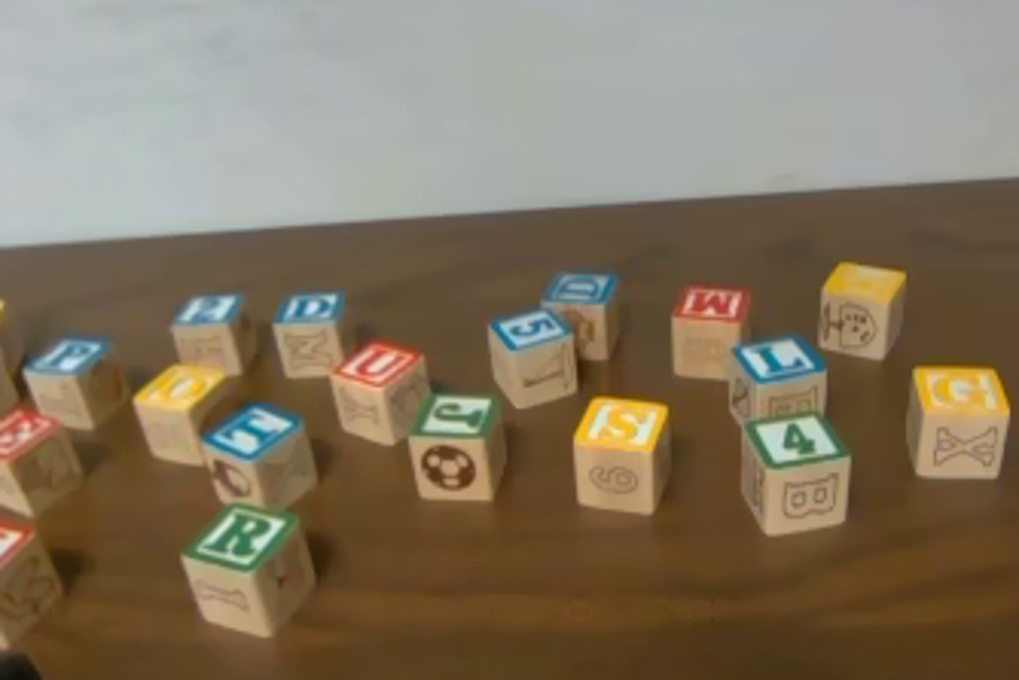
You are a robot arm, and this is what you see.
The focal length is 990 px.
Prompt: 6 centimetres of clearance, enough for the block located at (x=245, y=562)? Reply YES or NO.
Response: YES

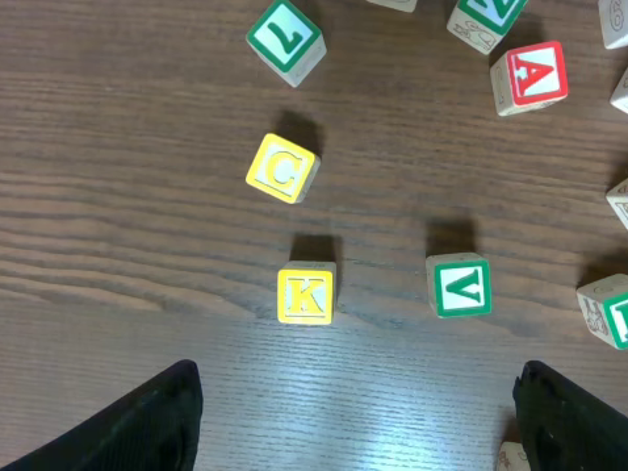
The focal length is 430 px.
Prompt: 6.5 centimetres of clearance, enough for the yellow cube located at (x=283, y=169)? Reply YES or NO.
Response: YES

